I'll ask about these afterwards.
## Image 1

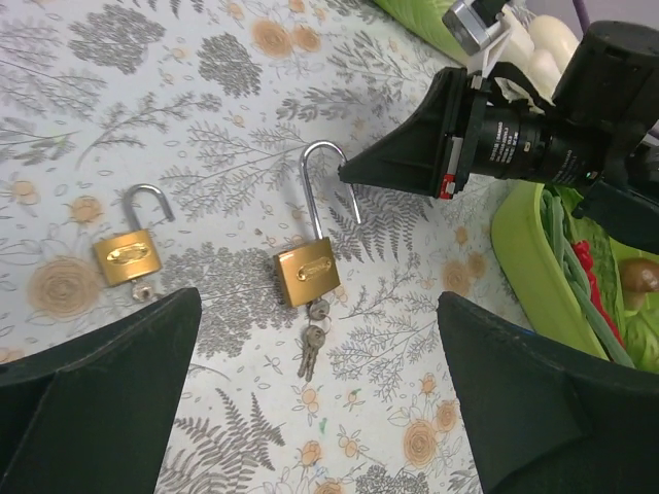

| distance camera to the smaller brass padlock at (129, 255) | 28 centimetres |
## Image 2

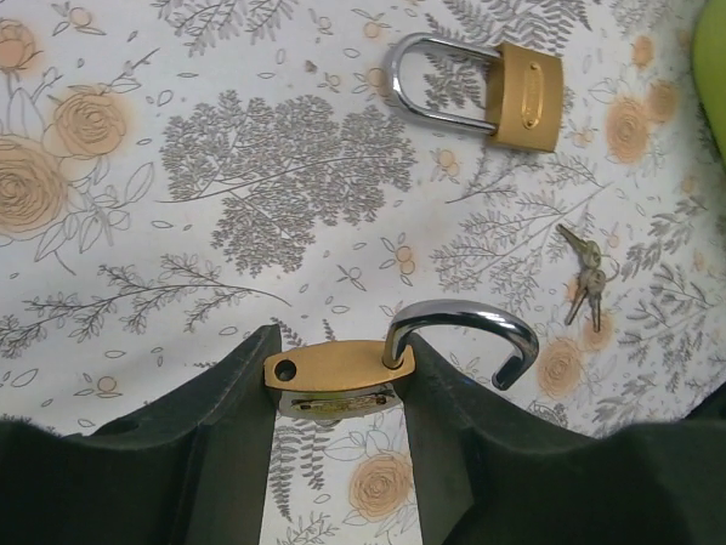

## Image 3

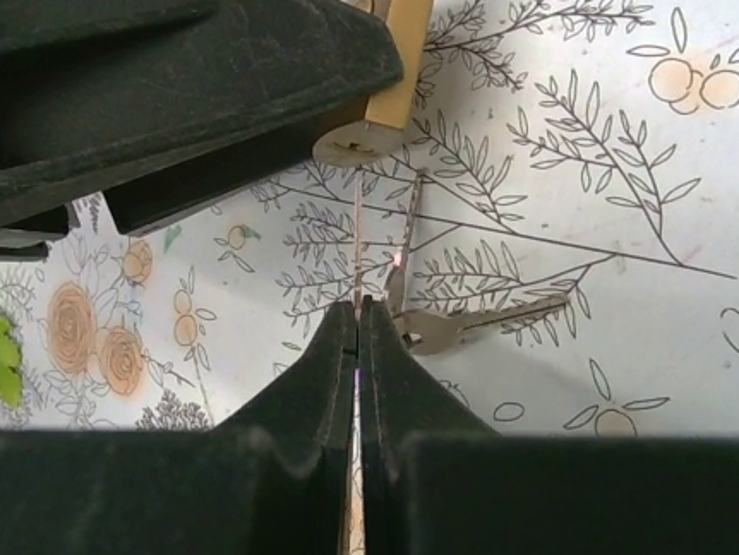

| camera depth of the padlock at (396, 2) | 13 centimetres |
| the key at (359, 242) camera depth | 19 centimetres |
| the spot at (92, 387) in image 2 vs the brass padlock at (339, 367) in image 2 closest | The brass padlock at (339, 367) in image 2 |
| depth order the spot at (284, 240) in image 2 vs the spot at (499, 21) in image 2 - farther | The spot at (499, 21) in image 2 |
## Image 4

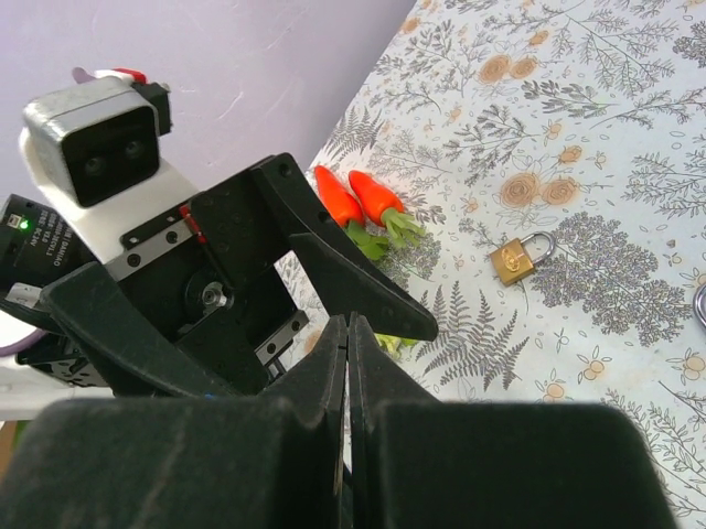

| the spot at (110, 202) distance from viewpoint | 19 centimetres |
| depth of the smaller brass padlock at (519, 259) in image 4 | 40 centimetres |
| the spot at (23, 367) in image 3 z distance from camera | 32 centimetres |
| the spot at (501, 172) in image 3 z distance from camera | 17 centimetres |
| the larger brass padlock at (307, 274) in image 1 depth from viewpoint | 33 centimetres |
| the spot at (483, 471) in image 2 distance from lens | 6 centimetres |
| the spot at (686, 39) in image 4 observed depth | 38 centimetres |
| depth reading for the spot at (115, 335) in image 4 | 16 centimetres |
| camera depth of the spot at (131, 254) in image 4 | 19 centimetres |
